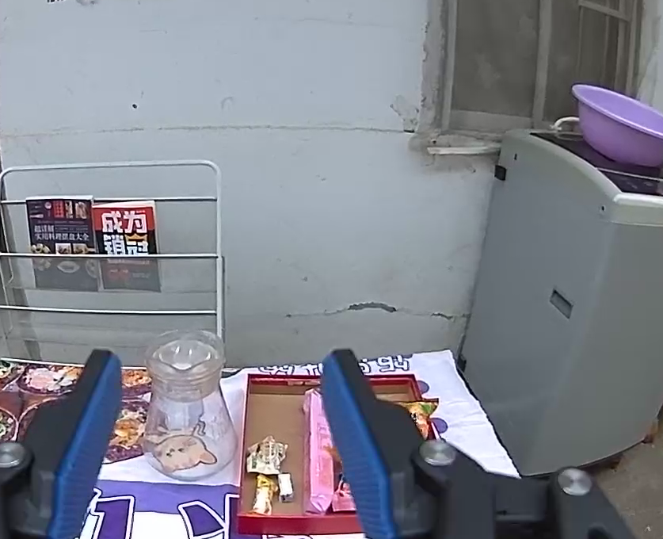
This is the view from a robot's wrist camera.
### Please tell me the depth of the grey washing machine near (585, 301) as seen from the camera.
101.3 centimetres

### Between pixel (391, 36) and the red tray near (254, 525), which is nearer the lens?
the red tray near (254, 525)

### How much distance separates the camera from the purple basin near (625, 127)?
98.1 centimetres

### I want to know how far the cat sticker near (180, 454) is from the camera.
57.1 centimetres

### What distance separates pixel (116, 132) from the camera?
116.9 centimetres

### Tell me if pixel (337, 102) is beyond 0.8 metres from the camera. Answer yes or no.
yes

